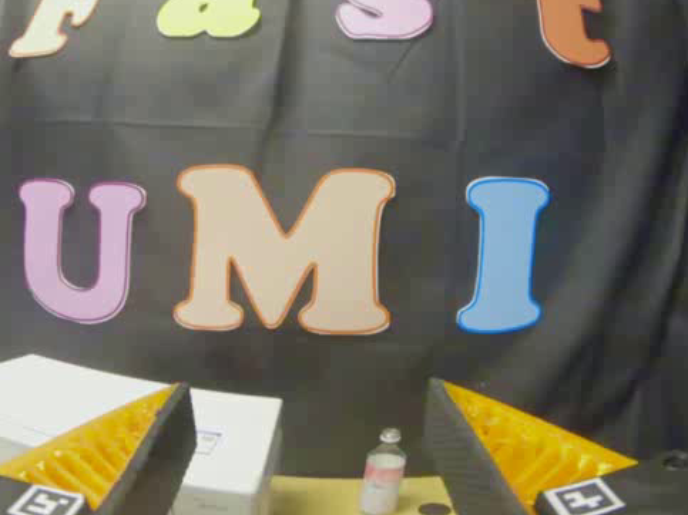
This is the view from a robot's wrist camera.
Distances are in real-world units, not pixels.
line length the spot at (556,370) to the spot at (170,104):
91.5 centimetres.
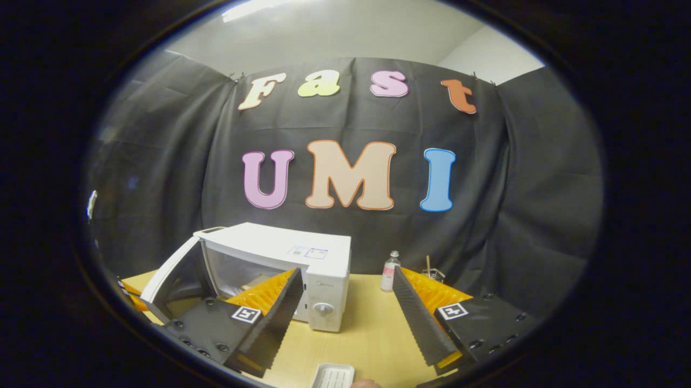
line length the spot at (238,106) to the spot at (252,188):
61.8 centimetres.
